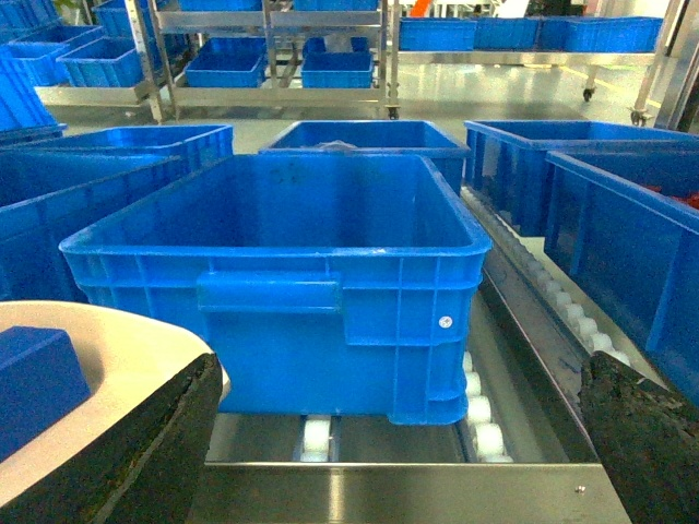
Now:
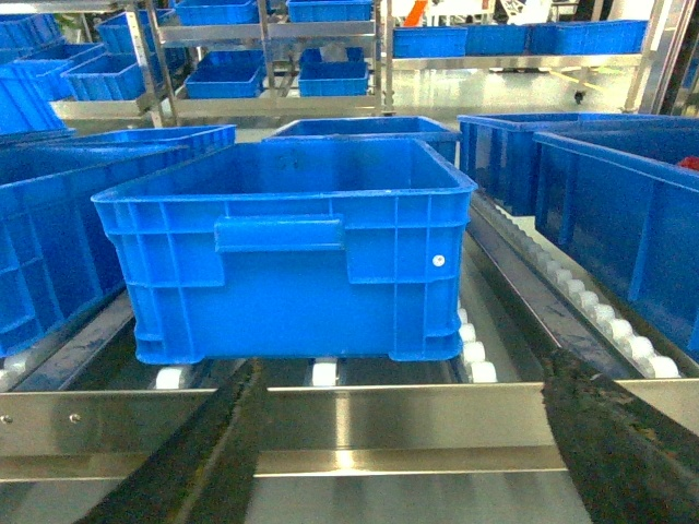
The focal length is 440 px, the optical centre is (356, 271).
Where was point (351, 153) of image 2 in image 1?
[352, 168]
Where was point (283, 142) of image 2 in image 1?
[280, 155]
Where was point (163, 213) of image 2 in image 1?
[139, 267]
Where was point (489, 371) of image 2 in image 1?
[496, 436]
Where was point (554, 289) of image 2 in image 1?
[564, 327]
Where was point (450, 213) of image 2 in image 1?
[460, 274]
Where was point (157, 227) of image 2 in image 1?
[134, 280]
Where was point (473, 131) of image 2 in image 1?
[481, 140]
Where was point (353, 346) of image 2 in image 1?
[348, 407]
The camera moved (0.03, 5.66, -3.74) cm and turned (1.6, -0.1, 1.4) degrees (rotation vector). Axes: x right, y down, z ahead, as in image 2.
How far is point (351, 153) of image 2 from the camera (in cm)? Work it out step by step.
Match in image 1: (352, 168)
Lens distortion: small
With the camera's turn undone = (352, 168) rotated by (-1.6, 0.1, -1.4) degrees = (350, 181)
Parallax in y = 181 - 153 = 28 px
Pixels from centre = 181 - 271 = -90 px
Depth = (focal length × move down - pixels from centre × move ahead) / parallax = (440 × 5.66 - (-90) × (-3.74)) / 28 = (2490.4 - 336.6) / 28 = 2153.8 / 28 = 76.9 cm
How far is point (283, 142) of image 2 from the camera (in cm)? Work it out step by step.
Match in image 1: (280, 155)
Lens distortion: small
With the camera's turn undone = (280, 155) rotated by (-1.6, 0.1, -1.4) degrees = (279, 170)
Parallax in y = 170 - 142 = 28 px
Pixels from centre = 170 - 271 = -101 px
Depth = (focal length × move down - pixels from centre × move ahead) / parallax = (440 × 5.66 - (-101) × (-3.74)) / 28 = (2490.4 - 377.74) / 28 = 2112.66 / 28 = 75.5 cm
